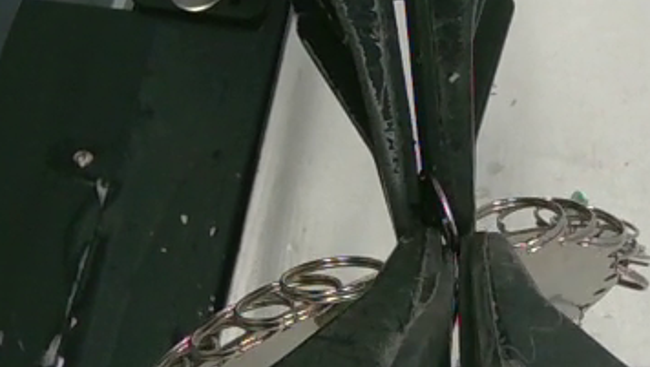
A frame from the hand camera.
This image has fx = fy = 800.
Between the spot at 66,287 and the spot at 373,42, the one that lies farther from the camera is the spot at 66,287.
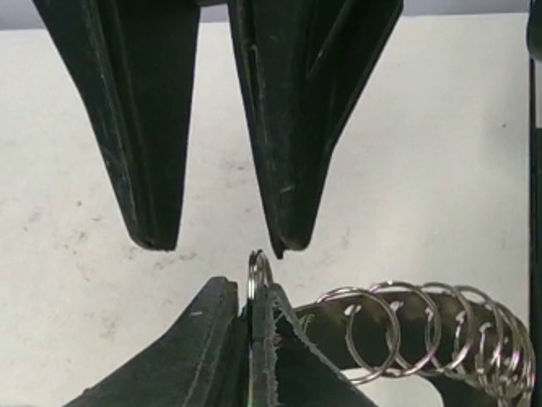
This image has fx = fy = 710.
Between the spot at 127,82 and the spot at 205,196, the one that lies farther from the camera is the spot at 205,196.
